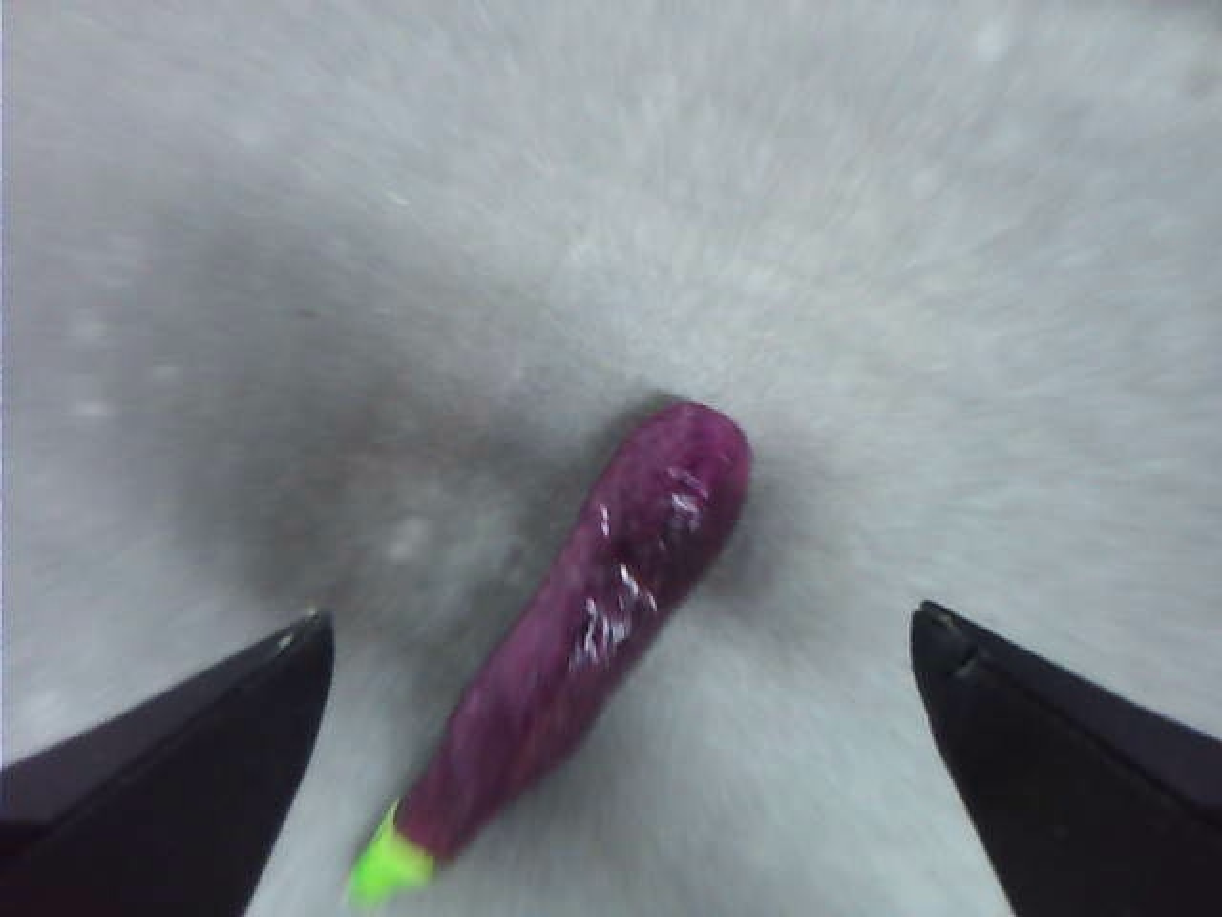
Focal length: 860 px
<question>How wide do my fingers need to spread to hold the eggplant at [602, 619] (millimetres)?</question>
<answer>34 millimetres</answer>
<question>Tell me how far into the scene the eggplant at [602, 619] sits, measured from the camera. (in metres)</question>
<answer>0.241 metres</answer>
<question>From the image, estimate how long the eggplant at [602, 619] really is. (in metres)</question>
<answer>0.162 metres</answer>
